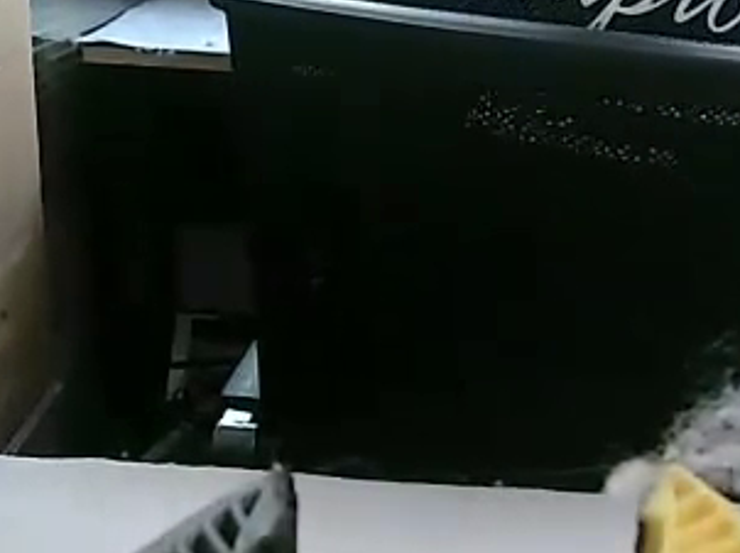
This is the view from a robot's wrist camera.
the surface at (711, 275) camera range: 0.57 metres.
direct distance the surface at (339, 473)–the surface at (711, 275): 0.26 metres.
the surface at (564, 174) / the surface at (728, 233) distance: 0.09 metres.
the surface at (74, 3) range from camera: 1.48 metres.
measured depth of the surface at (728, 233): 0.55 metres.
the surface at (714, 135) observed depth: 0.50 metres.
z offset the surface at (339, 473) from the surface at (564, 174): 0.15 metres.
